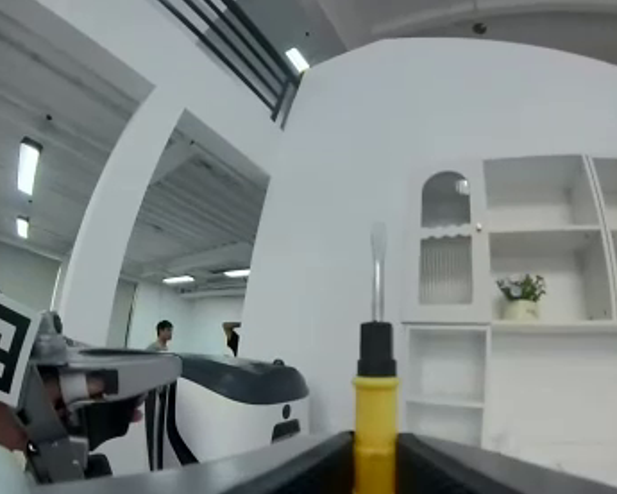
> How far back from the lens is pixel <496, 119>?
Roughly 3.9 ft from the viewpoint.
> How far back from the lens is pixel <202, 224>?
Roughly 11.4 ft from the viewpoint.
> How far back from the lens is pixel <392, 58>?
Roughly 6.3 ft from the viewpoint.
> How far back from the lens is pixel <505, 127>?
Roughly 3.7 ft from the viewpoint.
> How far back from the lens is pixel <306, 213>?
Roughly 5.5 ft from the viewpoint.
